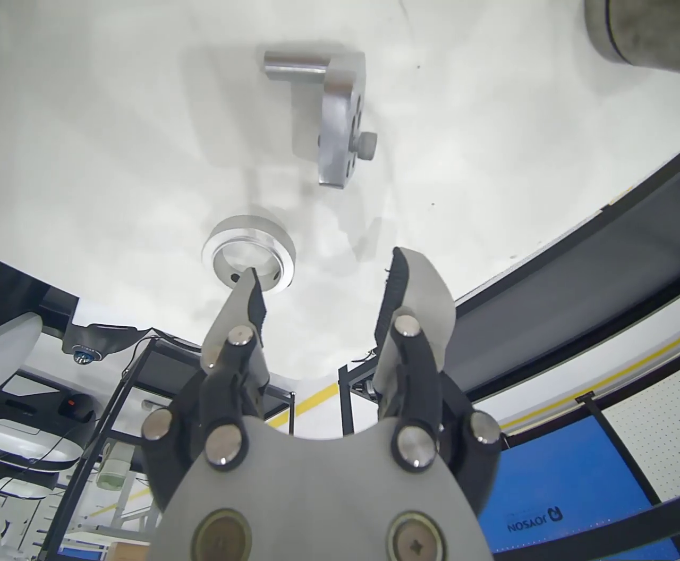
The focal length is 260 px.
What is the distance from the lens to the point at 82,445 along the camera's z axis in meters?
1.239

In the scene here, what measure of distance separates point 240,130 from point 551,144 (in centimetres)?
14.0

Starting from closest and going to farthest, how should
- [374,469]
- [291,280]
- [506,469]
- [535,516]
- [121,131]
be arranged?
[374,469]
[121,131]
[291,280]
[535,516]
[506,469]

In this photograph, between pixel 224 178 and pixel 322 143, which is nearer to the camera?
pixel 322 143

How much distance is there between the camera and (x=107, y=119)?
10.0 cm

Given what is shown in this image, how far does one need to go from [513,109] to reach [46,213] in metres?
0.231

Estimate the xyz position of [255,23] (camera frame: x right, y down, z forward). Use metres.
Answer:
(-0.025, -0.086, 0.082)

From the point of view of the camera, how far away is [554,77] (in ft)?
0.296

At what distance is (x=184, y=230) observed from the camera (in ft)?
0.442

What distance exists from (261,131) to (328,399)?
62.21 inches

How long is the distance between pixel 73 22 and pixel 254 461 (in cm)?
15.4

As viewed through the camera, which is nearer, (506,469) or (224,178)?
(224,178)

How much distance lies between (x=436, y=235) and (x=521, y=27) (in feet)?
0.297

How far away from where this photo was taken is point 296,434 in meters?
1.749

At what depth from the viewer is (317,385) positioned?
1367 mm

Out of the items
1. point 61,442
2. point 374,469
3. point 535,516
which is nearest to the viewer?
point 374,469

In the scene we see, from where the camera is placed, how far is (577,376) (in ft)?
4.743

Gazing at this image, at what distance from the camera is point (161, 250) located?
14.3cm

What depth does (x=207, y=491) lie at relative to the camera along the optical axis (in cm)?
5.1

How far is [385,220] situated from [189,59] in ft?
0.346

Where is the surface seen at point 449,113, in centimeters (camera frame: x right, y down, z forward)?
(5.0, -6.5, 10.0)

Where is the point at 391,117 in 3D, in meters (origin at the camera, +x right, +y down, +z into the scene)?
(0.026, -0.063, 0.101)

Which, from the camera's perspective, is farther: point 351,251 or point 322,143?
point 351,251
